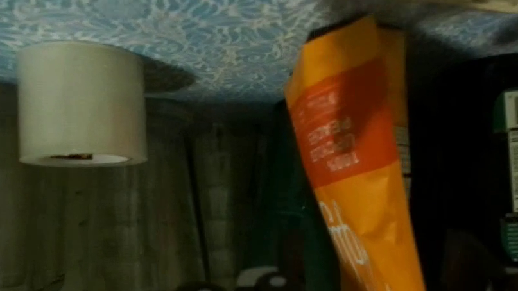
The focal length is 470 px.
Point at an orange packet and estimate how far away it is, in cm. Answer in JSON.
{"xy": [341, 113], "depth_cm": 19.9}
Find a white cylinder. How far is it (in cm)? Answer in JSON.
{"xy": [81, 113], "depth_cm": 21.0}
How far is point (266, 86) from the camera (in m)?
0.295
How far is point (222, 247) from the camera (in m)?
0.396
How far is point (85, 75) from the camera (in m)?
0.209
